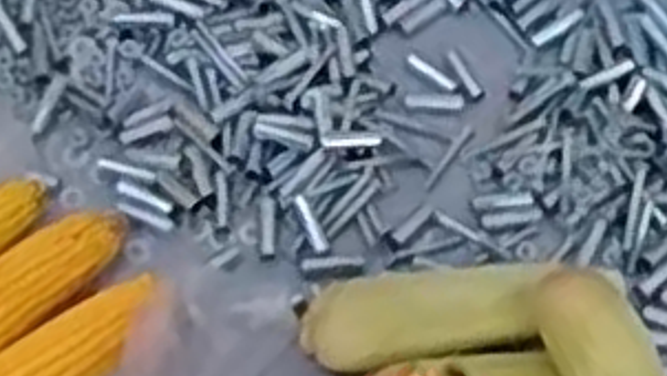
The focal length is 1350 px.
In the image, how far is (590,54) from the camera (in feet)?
3.054

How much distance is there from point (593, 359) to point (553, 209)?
0.500ft

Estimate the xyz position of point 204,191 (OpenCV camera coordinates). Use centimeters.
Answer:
(-8.1, 0.2, 84.4)

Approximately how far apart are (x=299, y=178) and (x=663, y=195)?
23.1cm

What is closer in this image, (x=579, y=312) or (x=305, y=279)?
(x=579, y=312)

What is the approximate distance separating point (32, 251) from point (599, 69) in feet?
1.306

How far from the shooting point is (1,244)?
0.788 metres

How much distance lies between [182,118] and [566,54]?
26.6 cm

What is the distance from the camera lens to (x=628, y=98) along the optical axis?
2.980 ft

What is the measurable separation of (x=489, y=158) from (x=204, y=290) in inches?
8.72

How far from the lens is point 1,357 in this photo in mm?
741

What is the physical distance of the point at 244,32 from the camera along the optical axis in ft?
2.975

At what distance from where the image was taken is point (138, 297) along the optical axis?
757 mm

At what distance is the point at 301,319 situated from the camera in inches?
31.32

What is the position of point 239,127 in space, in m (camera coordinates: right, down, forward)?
(-0.060, -0.039, 0.867)

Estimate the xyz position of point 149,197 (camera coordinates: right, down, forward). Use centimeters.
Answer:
(-11.6, 0.6, 84.0)

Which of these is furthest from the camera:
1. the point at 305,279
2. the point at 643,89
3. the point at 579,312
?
the point at 643,89

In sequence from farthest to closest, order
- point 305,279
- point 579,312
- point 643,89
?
point 643,89 > point 305,279 > point 579,312

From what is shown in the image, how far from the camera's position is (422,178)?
0.875 metres

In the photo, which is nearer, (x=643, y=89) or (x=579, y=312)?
(x=579, y=312)

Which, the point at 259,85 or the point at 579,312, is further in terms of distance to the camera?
the point at 259,85

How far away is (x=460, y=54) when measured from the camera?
36.70 inches

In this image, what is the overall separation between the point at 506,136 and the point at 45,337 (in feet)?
1.086
